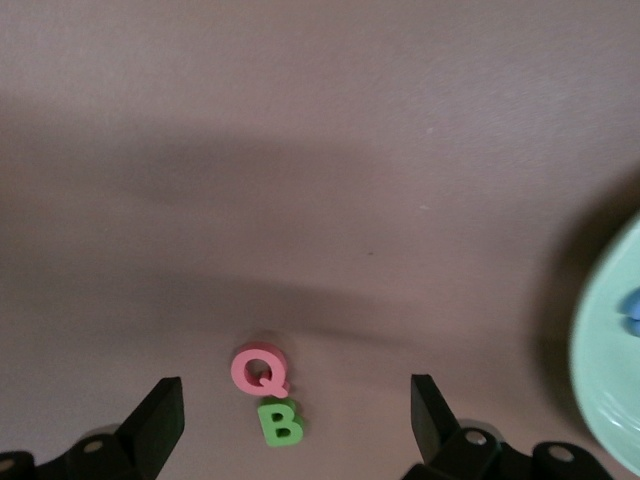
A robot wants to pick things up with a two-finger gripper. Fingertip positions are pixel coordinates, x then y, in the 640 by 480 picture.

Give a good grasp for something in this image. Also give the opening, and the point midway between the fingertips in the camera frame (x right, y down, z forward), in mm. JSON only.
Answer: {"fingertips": [[253, 334], [287, 447]], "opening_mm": 82, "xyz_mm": [-32, 94, 239]}

